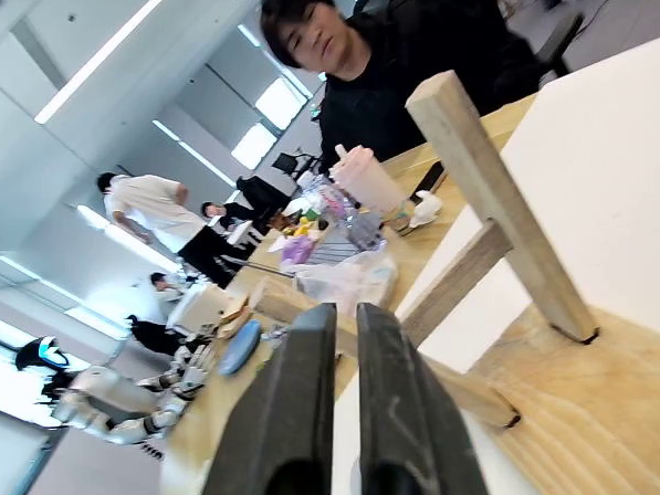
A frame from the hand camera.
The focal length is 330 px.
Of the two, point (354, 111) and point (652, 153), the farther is point (354, 111).
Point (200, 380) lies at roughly 0.81 metres from the camera.
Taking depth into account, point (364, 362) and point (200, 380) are 0.87 metres apart.
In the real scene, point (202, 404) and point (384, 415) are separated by 0.80 metres, point to point.
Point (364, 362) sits 0.07 metres from the camera.
